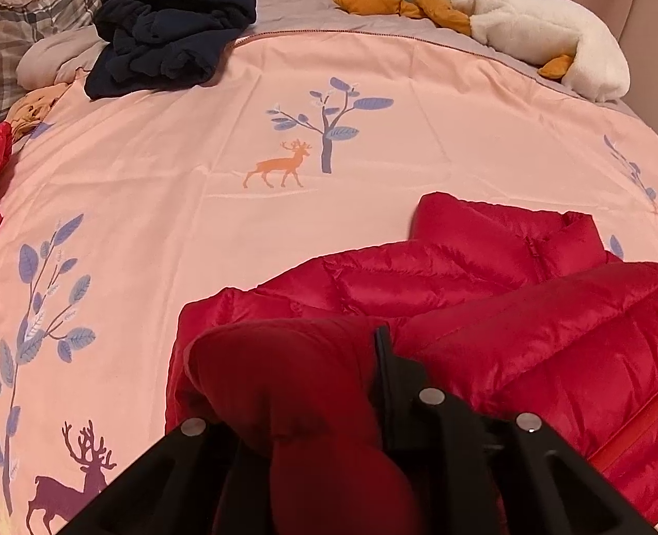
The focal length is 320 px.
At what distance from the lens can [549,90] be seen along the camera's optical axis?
0.427 metres

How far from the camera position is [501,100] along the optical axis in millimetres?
433

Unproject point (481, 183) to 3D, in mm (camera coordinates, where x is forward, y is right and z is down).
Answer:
(304, 162, -90)

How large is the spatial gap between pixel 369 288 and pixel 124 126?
1.296ft

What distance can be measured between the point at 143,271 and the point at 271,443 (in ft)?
0.667

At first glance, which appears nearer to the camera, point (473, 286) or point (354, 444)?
point (354, 444)

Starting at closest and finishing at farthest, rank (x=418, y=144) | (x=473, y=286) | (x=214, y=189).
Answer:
(x=473, y=286), (x=214, y=189), (x=418, y=144)

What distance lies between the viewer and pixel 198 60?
356 millimetres

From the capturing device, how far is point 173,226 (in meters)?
0.245

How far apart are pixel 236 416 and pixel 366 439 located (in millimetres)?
33

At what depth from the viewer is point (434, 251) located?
205 mm

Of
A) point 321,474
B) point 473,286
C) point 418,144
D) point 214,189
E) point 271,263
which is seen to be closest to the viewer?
point 321,474

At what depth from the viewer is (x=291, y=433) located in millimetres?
65

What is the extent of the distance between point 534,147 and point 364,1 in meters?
0.552

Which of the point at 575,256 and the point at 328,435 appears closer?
the point at 328,435

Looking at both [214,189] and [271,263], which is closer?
[271,263]

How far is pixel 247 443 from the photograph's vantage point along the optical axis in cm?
7.0

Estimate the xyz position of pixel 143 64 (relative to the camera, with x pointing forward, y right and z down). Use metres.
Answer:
(0.350, -0.292, -0.300)

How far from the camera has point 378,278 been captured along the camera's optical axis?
18.6 centimetres

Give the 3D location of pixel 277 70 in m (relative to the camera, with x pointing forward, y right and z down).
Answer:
(0.430, -0.089, -0.309)

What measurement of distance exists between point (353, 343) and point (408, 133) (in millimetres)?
318

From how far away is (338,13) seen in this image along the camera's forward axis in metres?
0.557

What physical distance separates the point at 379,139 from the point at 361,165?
0.058m
